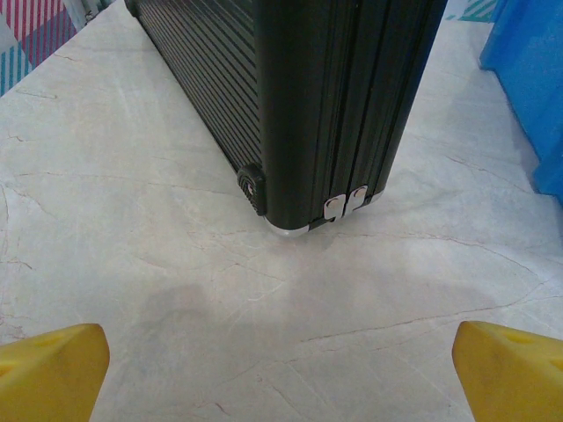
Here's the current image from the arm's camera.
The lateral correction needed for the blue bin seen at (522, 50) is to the right.
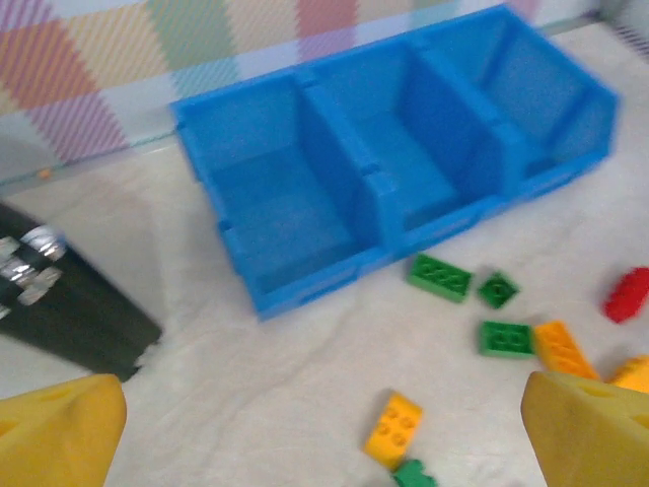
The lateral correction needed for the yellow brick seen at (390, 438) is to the right.
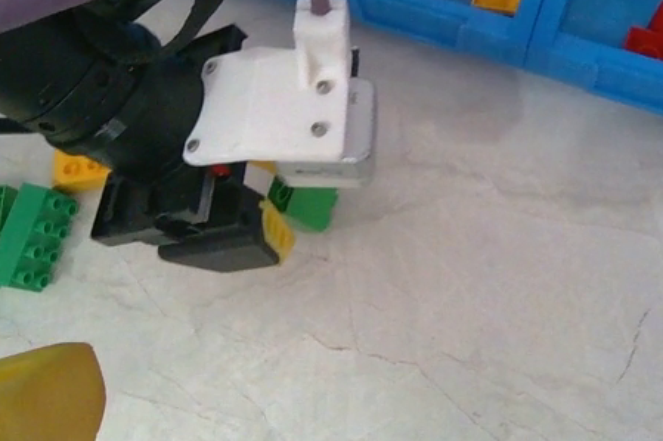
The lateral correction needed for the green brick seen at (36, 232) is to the left.
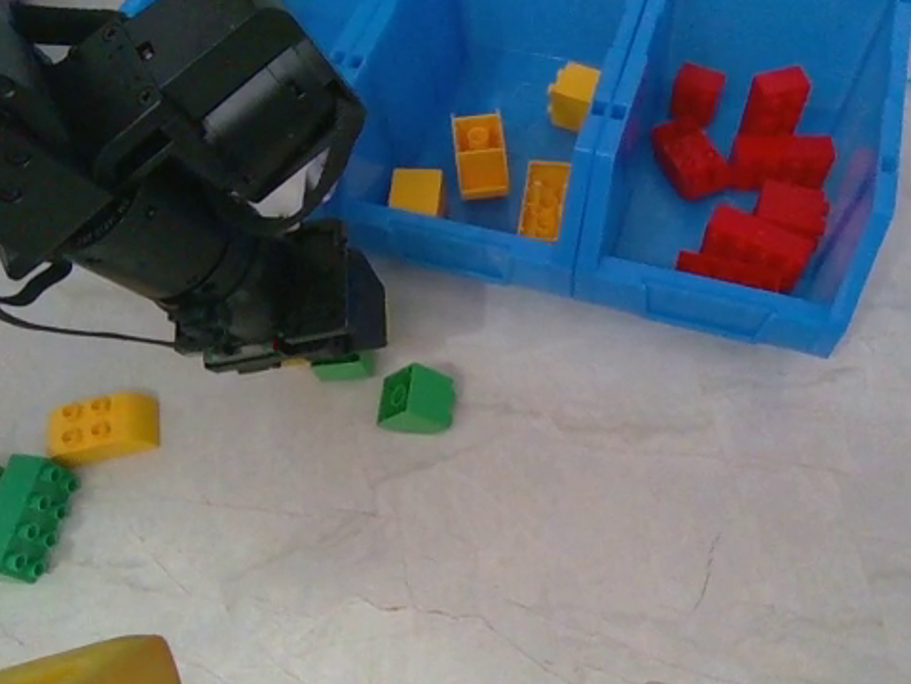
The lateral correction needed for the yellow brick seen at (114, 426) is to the left.
